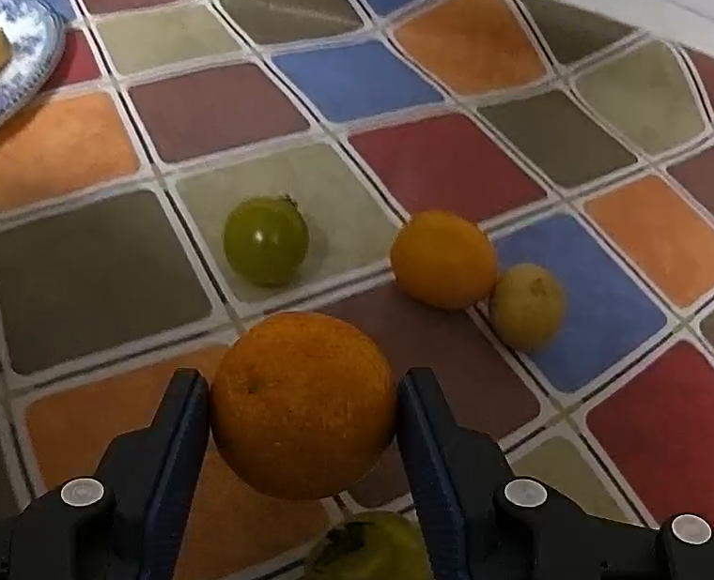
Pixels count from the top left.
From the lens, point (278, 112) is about 0.250 metres away.
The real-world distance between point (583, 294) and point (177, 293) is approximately 0.147 metres.
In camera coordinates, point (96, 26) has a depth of 0.279 metres.
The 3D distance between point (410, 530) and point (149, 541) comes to 0.070 metres.
